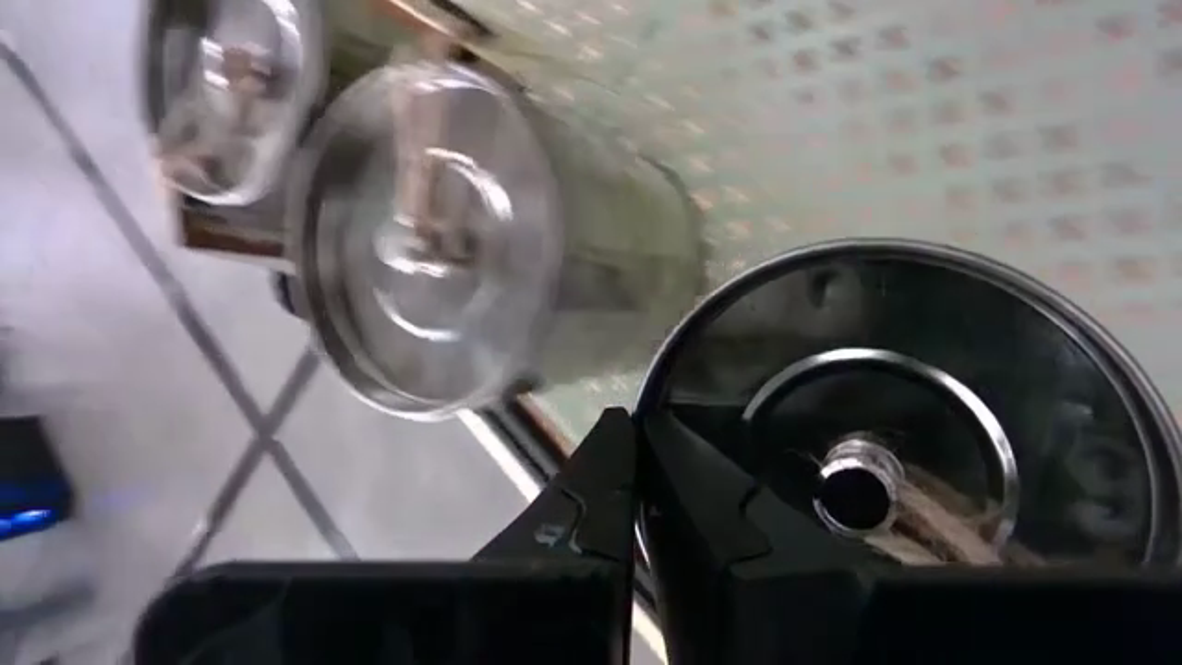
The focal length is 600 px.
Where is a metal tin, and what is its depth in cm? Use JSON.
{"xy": [551, 311], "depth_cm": 11.5}
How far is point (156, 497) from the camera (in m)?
1.790
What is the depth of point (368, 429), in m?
1.415
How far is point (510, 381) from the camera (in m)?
0.121
